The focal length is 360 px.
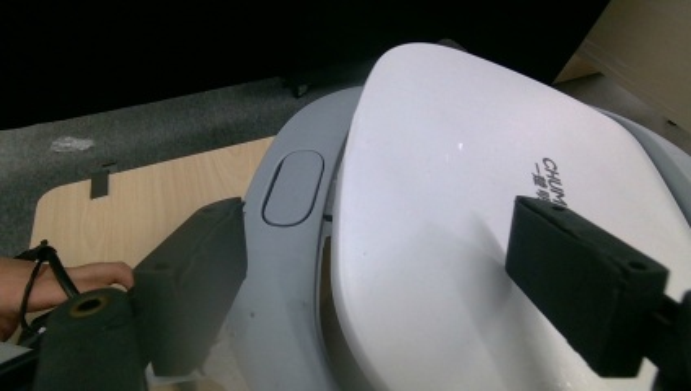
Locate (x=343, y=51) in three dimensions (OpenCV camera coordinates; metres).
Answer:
(-0.008, -0.633, 1.556)

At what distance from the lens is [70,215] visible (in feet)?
1.410

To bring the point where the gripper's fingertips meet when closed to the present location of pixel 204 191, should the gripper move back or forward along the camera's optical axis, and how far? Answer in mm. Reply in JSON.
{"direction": "forward", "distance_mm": 349}

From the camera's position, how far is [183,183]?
46.8cm

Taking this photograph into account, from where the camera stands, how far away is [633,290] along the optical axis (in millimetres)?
62

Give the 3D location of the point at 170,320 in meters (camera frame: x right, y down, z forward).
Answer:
(-0.032, 0.023, 0.064)

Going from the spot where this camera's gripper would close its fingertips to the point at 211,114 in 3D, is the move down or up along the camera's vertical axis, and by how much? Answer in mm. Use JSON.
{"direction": "up", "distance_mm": 356}

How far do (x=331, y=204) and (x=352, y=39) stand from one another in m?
1.532

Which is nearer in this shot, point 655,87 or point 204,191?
point 204,191

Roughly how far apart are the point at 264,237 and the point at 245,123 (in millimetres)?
1482

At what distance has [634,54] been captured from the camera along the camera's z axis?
4.291 feet

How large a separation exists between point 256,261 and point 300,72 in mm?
1579

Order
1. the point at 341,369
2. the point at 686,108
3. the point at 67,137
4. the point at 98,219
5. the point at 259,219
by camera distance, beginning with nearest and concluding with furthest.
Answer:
the point at 341,369
the point at 259,219
the point at 98,219
the point at 686,108
the point at 67,137

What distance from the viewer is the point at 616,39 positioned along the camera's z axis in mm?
1340

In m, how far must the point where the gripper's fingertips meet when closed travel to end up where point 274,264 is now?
0.041

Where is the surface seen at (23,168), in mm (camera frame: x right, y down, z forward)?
(-1230, -101, 1346)

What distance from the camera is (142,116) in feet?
4.982

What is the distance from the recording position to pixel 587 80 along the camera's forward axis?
1825 millimetres

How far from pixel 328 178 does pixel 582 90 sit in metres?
2.094

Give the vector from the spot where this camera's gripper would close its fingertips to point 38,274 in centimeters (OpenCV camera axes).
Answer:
(-24.2, 5.4, 15.5)

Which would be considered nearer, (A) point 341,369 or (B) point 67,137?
(A) point 341,369

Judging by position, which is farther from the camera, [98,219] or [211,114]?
[211,114]

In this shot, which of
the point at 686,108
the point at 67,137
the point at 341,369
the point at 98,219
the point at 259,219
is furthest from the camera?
the point at 67,137

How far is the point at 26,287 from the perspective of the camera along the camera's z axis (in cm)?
25.6

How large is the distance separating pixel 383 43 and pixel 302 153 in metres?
1.574

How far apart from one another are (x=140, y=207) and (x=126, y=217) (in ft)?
0.065

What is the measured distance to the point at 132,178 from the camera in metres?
0.469
